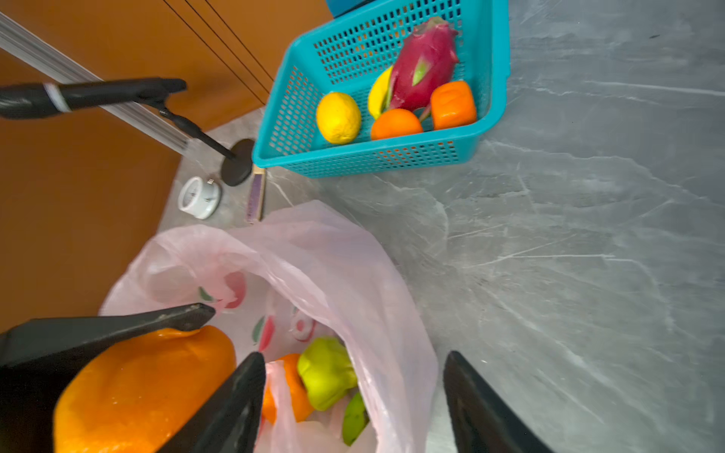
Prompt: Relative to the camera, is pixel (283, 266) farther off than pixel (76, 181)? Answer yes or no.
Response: No.

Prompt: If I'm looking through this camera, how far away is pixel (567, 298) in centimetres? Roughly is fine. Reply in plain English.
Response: Approximately 26 cm.

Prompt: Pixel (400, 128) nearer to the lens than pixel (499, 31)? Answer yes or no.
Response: No.

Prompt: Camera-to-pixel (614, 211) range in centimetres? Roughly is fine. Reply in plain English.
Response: About 26 cm from the camera.

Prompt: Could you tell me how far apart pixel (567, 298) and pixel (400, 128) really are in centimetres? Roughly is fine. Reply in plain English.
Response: I get 26 cm.

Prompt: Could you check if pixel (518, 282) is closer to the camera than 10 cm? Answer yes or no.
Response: No.

